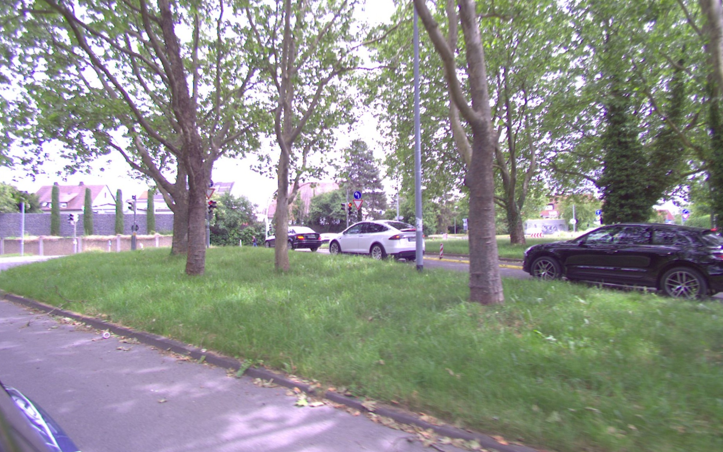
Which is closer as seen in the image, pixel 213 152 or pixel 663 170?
pixel 213 152

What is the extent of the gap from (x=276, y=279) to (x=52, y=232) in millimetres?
49082

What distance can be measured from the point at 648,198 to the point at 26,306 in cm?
2577

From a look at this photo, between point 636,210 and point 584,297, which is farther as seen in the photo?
point 636,210

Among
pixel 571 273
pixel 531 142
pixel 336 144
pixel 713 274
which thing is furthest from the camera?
pixel 531 142

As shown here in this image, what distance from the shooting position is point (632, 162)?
70.0 ft

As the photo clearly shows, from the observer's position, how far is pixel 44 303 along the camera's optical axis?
7241mm

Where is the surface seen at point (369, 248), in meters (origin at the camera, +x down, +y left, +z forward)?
(0.90, -0.33, 15.83)

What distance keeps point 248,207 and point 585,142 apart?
37379 millimetres

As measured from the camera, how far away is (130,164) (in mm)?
22237

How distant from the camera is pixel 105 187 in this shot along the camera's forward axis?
252 ft

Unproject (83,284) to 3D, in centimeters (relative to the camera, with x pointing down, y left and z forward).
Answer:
(123, 602, 834)

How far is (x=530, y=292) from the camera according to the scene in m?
7.53

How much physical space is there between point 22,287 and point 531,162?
34.9 meters

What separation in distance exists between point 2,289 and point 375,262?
9.32m

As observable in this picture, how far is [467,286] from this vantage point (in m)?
8.25

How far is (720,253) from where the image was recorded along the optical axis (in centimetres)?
765

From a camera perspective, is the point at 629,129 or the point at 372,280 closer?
the point at 372,280

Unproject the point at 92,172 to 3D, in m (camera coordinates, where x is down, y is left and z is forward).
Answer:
(-2.69, 14.04, 20.12)

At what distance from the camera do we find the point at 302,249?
16.5 m

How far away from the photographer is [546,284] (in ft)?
27.8

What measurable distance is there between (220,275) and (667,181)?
2267cm

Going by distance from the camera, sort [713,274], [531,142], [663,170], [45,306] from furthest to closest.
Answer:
[531,142]
[663,170]
[713,274]
[45,306]
